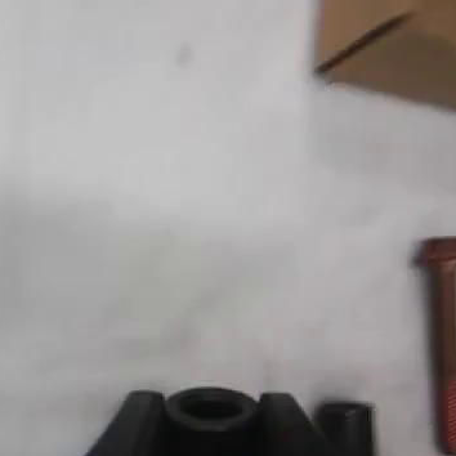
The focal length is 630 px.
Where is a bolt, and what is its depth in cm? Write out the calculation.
Location: (442, 255)
Edge pixels: (448, 237), (448, 455)
Apparent size = 455 - 237 = 218 px
Physical size ≈ 7.5 cm
Distance = focal length * physical size / apparent size = 630 * 7.5 / 218 = 21.7 cm
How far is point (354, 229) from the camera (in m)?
0.217
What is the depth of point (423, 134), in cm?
23.0
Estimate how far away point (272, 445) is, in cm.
9.7
